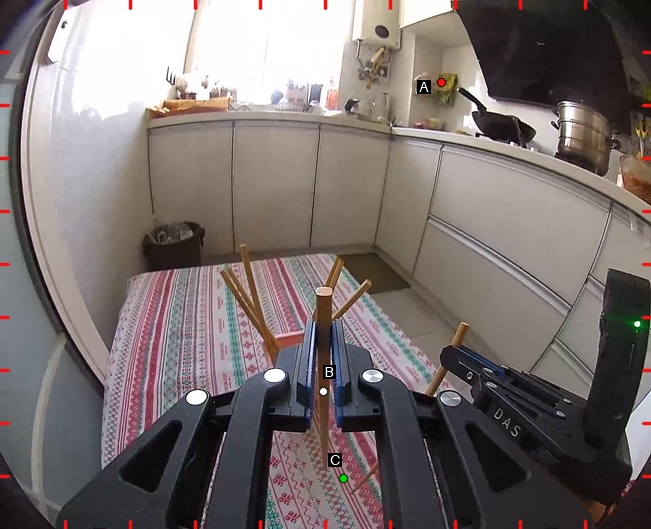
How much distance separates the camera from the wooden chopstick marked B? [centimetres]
12.5
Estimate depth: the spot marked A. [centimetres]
128.3
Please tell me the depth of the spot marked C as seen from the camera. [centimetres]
24.3
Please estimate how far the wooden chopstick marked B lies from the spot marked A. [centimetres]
197.8
